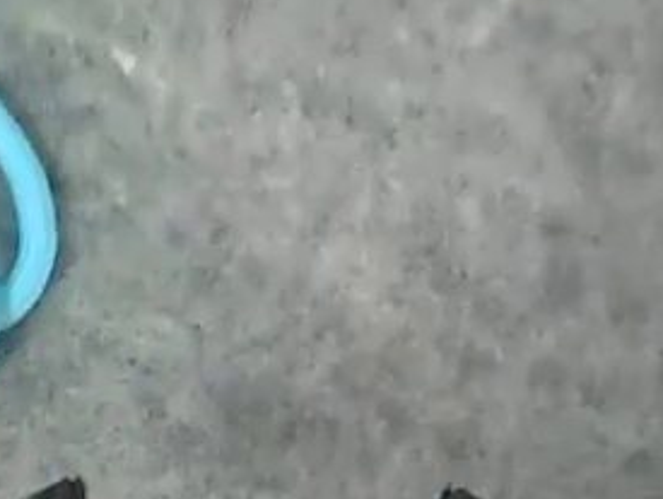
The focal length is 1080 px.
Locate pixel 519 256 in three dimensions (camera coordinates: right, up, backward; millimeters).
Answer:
(29, -1, -176)

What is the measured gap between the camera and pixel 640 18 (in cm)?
18.4

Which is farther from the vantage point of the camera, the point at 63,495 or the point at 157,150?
the point at 157,150

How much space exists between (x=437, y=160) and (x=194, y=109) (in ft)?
0.127

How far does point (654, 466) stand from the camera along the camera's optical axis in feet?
0.581

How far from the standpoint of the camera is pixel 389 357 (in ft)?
0.562

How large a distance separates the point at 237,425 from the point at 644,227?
0.234ft

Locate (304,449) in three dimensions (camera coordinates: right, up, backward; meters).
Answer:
(-0.004, -0.031, -0.167)

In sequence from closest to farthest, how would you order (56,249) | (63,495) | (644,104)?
1. (63,495)
2. (56,249)
3. (644,104)

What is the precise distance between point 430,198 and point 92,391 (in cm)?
6.1

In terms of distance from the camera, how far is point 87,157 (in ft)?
0.542

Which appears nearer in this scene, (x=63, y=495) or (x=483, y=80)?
(x=63, y=495)

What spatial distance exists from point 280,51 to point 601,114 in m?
0.051

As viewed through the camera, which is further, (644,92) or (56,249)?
(644,92)

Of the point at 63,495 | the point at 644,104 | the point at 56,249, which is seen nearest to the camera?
the point at 63,495

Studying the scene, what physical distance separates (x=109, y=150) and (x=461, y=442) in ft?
0.233

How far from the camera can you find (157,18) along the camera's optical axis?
0.168m

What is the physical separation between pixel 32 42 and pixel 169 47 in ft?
0.069

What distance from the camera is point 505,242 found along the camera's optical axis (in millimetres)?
176

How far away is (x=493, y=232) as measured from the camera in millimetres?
176

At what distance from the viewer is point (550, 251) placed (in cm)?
17.7

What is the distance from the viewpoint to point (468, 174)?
17.6 cm

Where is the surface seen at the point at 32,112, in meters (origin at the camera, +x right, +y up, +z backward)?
(-0.045, 0.021, -0.164)
